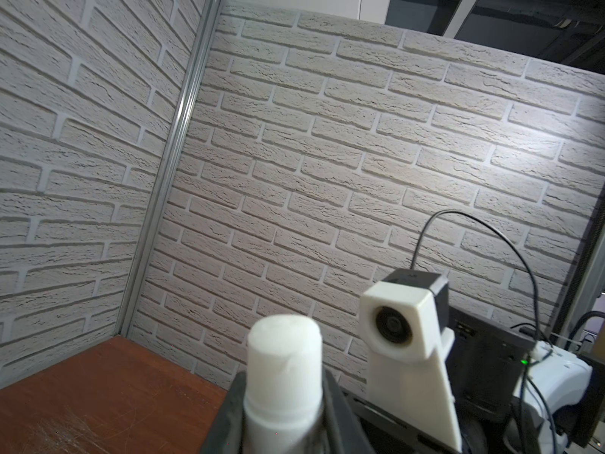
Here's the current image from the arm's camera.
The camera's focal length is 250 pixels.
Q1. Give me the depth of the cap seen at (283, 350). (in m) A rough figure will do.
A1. 0.07 m

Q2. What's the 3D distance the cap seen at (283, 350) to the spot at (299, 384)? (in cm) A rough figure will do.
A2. 1 cm

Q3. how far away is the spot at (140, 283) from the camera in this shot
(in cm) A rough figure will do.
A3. 71 cm

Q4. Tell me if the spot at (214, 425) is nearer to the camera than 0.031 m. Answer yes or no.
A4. no

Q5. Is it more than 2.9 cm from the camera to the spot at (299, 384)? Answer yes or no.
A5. yes

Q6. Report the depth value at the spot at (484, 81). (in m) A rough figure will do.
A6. 0.62 m

